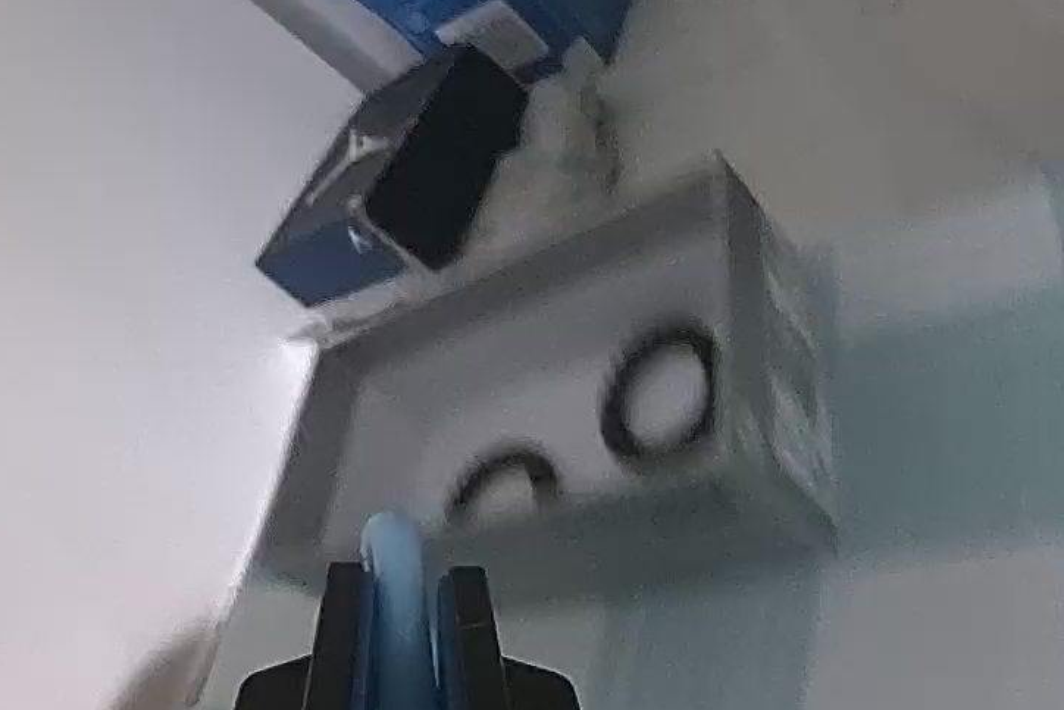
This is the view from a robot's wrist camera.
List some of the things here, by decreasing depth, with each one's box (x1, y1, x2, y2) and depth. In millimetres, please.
1. black and blue box: [257, 47, 526, 306]; 1053 mm
2. gray box: [254, 162, 835, 592]; 324 mm
3. black ring: [444, 444, 561, 526]; 309 mm
4. black ring: [600, 320, 717, 467]; 298 mm

